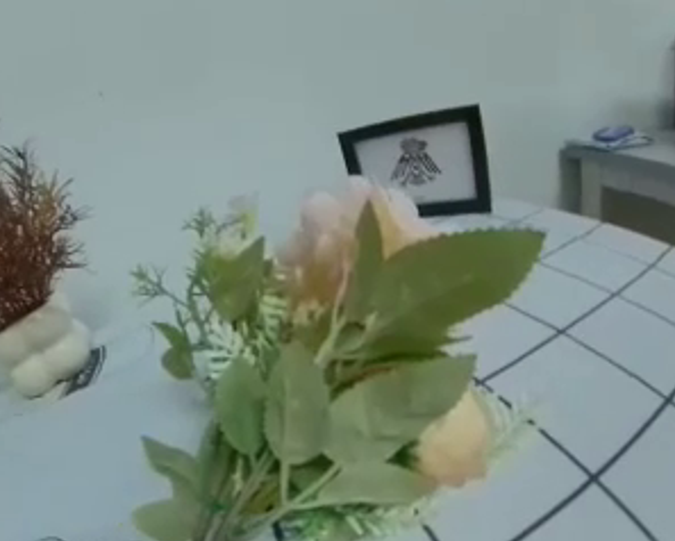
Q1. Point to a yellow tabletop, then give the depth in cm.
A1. not in this picture

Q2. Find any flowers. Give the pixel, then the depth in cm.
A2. [344, 330], 11.5 cm

